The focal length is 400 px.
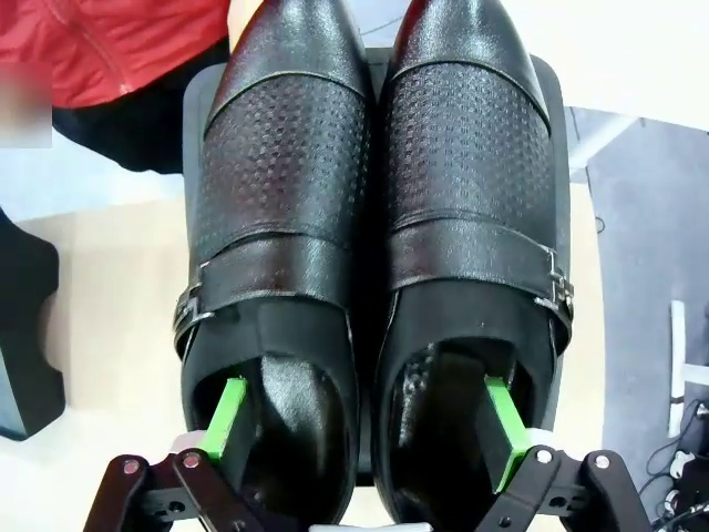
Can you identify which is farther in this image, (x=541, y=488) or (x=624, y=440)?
(x=624, y=440)

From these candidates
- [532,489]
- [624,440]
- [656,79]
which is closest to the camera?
[532,489]

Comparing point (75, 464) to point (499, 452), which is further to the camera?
point (75, 464)

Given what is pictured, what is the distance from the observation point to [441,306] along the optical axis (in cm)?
11.4

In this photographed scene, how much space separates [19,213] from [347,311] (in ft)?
5.745

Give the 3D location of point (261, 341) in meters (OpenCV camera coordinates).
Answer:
(-0.027, 0.020, 0.114)

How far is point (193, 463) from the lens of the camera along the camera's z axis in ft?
0.306

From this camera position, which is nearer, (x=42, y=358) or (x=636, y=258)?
(x=42, y=358)

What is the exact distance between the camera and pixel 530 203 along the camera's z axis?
0.130 meters

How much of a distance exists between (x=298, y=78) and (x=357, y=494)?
0.282 meters

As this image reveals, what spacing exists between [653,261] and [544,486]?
1398 mm

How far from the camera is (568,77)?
0.313m

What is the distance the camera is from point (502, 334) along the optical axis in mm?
111

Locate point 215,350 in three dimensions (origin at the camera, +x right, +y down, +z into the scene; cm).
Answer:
(-4.4, 2.4, 11.9)

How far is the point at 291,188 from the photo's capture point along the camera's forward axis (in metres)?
0.131

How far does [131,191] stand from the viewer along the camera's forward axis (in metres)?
1.148

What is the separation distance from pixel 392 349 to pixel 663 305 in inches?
55.48

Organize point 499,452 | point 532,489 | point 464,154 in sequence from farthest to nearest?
1. point 464,154
2. point 499,452
3. point 532,489

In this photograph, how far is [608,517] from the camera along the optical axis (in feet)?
0.245

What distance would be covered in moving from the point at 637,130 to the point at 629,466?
3.913 feet

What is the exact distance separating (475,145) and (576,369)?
9.22 inches

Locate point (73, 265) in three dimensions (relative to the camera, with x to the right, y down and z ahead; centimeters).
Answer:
(-26.7, -0.8, 31.5)

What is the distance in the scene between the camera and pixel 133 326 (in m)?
0.304
